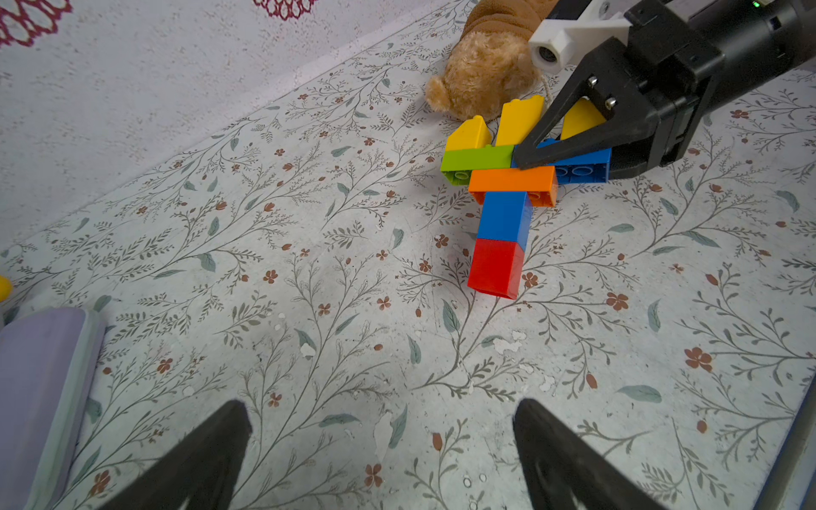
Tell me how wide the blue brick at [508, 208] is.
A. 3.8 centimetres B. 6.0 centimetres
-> A
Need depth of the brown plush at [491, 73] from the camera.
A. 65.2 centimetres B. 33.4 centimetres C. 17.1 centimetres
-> B
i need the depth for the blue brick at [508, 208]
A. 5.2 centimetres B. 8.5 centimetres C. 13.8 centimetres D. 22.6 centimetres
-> D
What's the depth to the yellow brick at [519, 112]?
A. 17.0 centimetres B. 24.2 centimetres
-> B
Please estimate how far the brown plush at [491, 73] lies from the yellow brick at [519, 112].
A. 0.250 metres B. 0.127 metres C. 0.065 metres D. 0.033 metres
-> B
